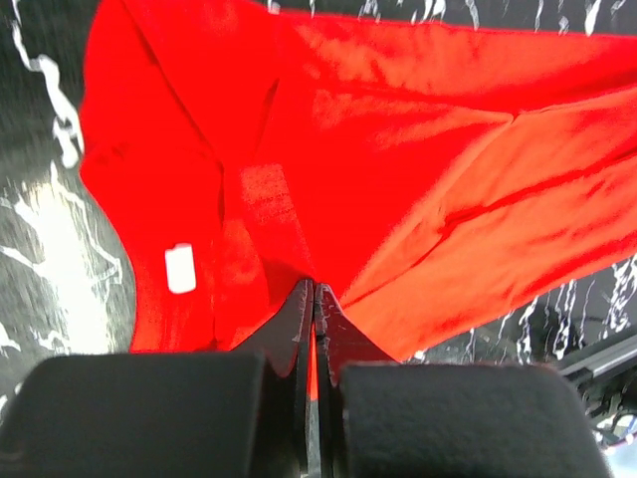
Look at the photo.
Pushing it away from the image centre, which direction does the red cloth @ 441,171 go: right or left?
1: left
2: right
2

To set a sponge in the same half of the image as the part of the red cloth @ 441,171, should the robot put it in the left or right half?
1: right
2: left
1

